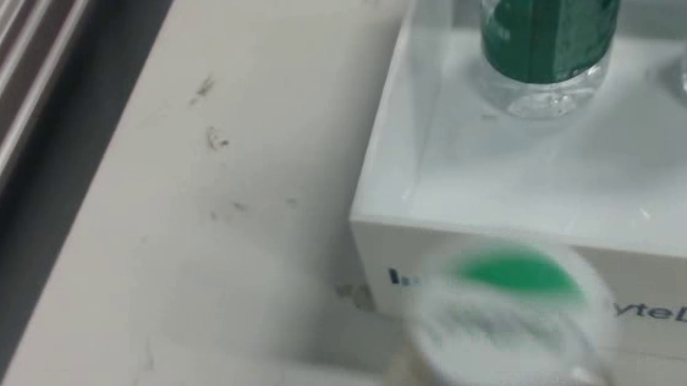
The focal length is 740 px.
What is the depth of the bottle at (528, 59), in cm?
32.9
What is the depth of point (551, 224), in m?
0.335
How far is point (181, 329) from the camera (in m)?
0.338
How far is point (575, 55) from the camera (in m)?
0.319
